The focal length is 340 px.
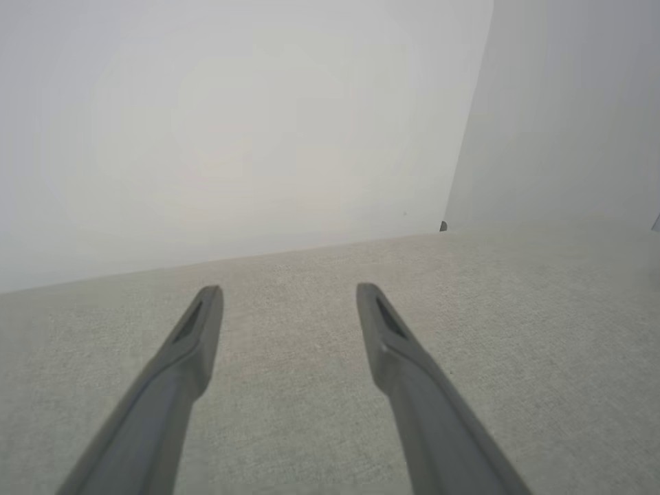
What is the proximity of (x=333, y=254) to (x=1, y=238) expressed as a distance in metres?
0.485

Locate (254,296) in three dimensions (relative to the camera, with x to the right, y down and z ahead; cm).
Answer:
(-7.1, 4.6, 31.5)

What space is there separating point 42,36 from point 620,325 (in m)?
0.675

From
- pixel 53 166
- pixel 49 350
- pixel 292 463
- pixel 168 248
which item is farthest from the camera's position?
pixel 168 248

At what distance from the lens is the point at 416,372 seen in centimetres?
7.5

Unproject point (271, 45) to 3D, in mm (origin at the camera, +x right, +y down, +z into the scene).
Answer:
(-82, -288, 459)

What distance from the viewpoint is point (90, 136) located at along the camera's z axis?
1.394ft

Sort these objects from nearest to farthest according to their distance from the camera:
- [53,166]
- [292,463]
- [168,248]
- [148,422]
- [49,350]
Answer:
1. [148,422]
2. [292,463]
3. [49,350]
4. [53,166]
5. [168,248]

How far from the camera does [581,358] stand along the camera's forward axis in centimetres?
27.0

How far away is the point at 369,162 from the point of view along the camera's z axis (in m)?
0.618

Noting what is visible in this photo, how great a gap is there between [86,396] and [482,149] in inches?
29.56

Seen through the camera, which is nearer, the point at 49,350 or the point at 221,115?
the point at 49,350

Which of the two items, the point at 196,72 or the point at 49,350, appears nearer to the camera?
the point at 49,350

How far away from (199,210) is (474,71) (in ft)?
1.770

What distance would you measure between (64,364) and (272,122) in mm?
416

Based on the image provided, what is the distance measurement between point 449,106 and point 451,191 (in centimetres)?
20.0

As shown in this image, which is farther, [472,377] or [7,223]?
[7,223]

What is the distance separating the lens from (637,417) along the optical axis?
23.0 cm

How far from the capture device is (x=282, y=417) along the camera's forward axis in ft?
0.681

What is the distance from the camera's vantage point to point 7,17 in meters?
0.324

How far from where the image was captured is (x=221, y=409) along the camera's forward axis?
20.9cm

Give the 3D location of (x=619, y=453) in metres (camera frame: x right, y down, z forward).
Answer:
(0.170, 0.122, 0.208)

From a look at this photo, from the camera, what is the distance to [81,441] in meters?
0.184
